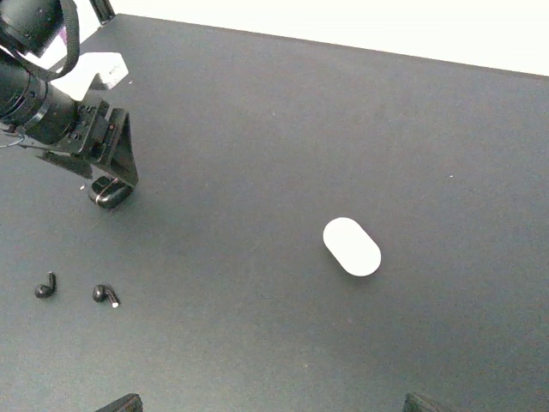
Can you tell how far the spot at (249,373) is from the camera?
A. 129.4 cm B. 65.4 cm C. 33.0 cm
C
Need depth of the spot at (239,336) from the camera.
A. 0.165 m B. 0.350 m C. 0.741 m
B
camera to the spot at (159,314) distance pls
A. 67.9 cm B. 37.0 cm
B
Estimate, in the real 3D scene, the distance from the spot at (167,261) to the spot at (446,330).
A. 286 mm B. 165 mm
A
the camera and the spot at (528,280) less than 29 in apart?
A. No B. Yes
B
